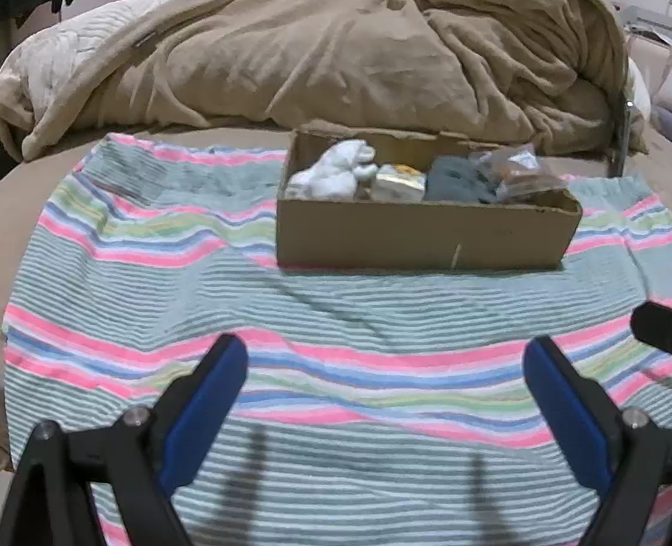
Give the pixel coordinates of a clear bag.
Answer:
(518, 171)

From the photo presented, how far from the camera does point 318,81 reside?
50.0 centimetres

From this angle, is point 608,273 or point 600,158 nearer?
point 608,273

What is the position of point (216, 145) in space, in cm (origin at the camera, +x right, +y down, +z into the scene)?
(-18.1, -18.4, 50.8)

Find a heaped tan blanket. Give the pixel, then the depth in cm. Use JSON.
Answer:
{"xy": [325, 50], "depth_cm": 48.9}

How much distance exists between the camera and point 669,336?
0.361 feet

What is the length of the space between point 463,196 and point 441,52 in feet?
1.192

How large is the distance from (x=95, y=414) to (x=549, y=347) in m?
0.243

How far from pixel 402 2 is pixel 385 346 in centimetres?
69.2

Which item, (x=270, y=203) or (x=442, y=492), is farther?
(x=270, y=203)

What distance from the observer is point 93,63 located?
0.428 meters

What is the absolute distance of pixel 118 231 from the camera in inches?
12.94

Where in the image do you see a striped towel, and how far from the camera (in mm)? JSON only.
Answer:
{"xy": [325, 333], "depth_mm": 249}

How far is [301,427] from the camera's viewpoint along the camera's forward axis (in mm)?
160

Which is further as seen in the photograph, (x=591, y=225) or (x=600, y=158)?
(x=600, y=158)

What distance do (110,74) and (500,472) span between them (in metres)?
0.690

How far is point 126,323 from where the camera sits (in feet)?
0.866

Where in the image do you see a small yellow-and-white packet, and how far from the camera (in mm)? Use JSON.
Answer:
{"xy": [400, 184], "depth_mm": 302}

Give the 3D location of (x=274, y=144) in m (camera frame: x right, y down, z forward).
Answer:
(-0.093, -0.185, 0.514)

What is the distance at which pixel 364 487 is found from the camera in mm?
147

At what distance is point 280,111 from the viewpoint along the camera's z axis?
0.532 meters

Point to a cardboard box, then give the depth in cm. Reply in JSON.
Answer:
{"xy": [421, 234], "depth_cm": 27.1}

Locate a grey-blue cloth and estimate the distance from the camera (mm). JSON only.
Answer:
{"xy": [455, 180], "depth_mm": 302}
